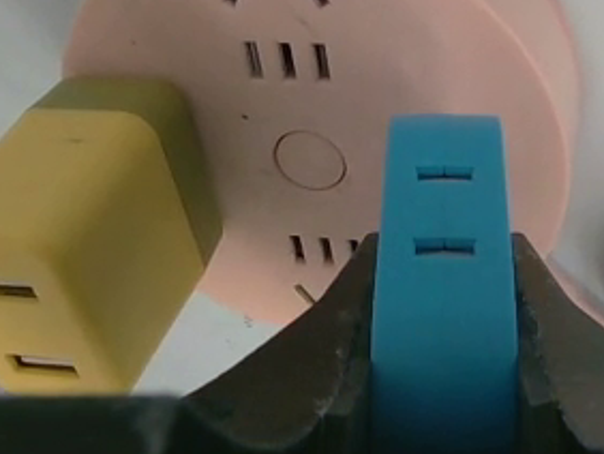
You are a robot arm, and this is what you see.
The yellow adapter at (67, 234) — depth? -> about 14 centimeters
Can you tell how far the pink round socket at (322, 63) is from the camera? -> about 15 centimeters
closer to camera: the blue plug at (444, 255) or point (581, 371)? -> point (581, 371)
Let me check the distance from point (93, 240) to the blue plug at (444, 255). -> about 7 centimeters
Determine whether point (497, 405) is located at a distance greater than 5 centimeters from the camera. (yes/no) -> yes
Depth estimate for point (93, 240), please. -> about 14 centimeters
